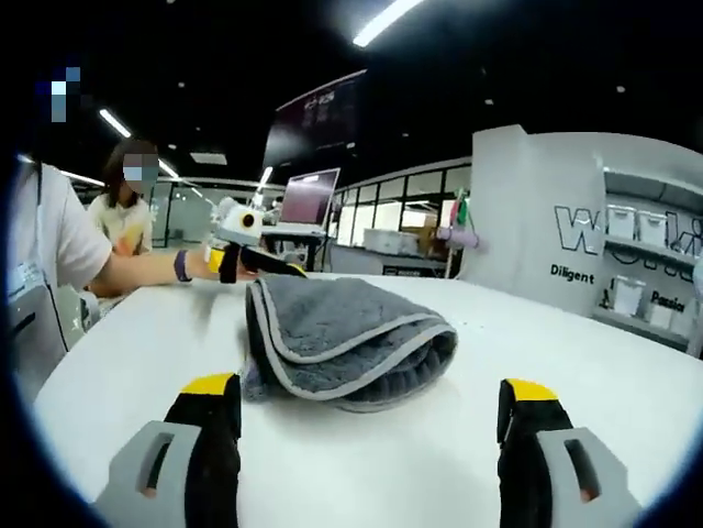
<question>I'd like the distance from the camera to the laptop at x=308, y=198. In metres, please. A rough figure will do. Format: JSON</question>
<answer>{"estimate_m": 0.9}</answer>
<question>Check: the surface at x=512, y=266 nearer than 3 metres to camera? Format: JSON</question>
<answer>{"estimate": true}</answer>
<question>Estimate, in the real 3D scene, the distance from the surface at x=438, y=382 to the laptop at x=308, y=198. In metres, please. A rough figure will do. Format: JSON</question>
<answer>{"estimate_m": 0.8}</answer>
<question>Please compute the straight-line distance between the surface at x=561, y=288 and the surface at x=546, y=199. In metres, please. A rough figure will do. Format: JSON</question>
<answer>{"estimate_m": 1.0}</answer>
